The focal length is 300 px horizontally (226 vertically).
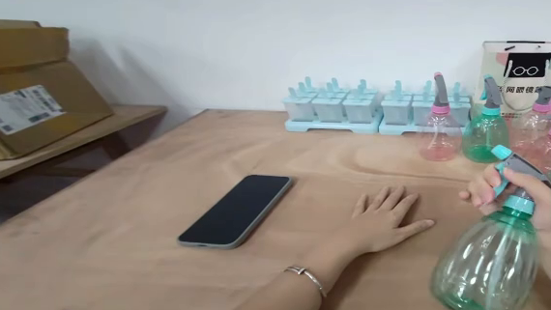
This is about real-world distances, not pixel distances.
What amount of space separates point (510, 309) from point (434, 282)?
0.246 ft

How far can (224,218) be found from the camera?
0.507m

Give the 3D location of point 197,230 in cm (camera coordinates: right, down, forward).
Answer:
(-9.0, 13.3, 50.0)

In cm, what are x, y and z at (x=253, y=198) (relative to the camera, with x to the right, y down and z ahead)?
(-2.8, 8.8, 53.3)

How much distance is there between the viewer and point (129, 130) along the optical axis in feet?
3.574

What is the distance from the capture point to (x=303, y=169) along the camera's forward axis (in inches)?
22.72

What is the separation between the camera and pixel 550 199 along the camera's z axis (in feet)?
0.636

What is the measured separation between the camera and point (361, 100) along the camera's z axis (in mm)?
626

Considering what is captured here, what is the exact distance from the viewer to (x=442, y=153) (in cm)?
51.5

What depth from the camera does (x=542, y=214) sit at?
200 millimetres

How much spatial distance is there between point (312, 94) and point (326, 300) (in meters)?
0.528

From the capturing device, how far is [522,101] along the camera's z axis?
45.0 cm

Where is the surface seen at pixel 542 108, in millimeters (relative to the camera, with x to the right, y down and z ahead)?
(406, -105, 369)

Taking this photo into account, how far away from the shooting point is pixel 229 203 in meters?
0.538
